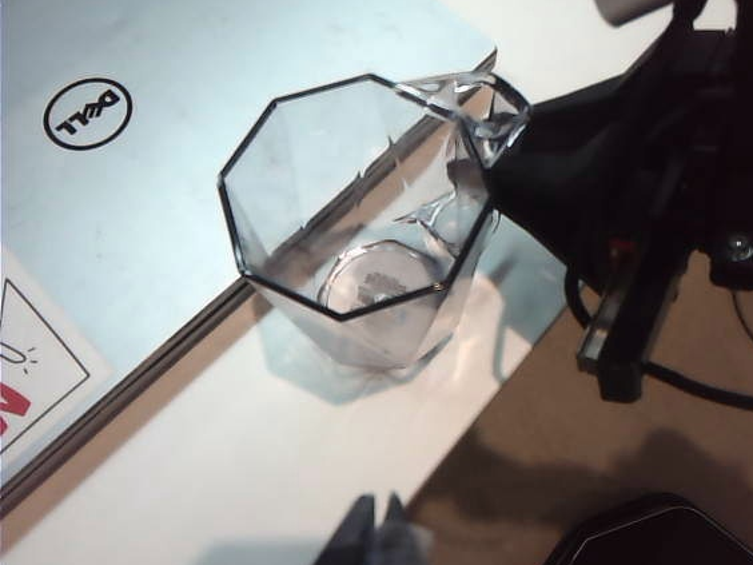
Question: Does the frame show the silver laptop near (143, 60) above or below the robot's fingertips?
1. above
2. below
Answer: 1.

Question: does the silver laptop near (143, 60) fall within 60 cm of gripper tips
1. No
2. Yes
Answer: 2.

